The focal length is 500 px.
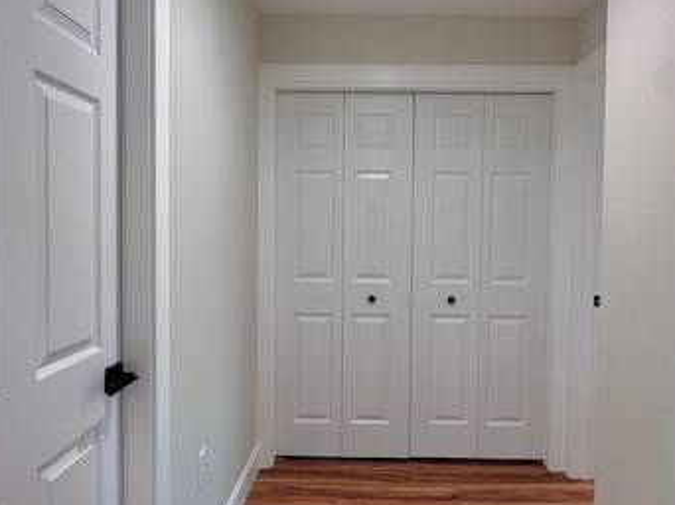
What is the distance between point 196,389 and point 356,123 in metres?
1.57

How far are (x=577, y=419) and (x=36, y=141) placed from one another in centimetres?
258

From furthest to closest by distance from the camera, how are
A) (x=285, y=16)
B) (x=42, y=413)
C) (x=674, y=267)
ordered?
(x=285, y=16) > (x=674, y=267) > (x=42, y=413)

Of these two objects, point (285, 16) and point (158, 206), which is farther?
point (285, 16)

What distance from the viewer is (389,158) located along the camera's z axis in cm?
259

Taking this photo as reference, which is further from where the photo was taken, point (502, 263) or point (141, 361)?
point (502, 263)

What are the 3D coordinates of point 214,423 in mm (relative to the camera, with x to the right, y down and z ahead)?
(-449, 626, 1859)

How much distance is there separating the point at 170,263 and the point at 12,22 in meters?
0.68

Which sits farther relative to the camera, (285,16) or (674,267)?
(285,16)

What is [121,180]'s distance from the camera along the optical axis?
4.18ft

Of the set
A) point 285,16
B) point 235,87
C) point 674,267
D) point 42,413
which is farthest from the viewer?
point 285,16

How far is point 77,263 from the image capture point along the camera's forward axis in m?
1.09

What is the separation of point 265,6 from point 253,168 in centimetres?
80

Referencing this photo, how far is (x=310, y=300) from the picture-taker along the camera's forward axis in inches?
105

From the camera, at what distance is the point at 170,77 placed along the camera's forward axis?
4.51ft

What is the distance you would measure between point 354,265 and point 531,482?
1403mm

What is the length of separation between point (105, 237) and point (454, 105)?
6.32 feet

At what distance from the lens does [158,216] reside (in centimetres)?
130

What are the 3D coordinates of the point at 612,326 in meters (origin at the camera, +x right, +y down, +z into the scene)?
(0.83, 0.22, 1.47)

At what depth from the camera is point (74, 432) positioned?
3.58 ft

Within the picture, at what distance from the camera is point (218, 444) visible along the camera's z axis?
191cm

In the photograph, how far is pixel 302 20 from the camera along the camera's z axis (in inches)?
99.2

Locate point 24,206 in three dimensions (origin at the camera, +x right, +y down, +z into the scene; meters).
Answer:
(-0.56, -0.08, 0.91)
